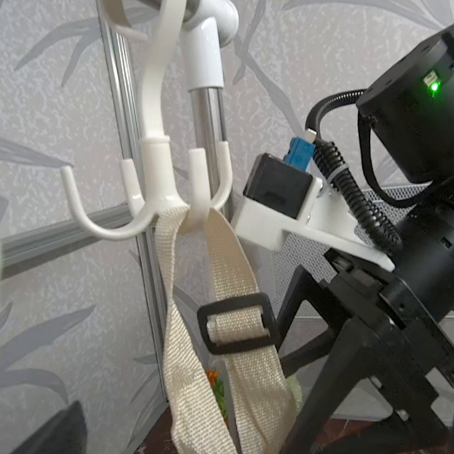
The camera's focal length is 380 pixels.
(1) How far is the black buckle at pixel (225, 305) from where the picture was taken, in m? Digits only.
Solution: 0.187
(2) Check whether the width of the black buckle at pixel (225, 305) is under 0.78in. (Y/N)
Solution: N.
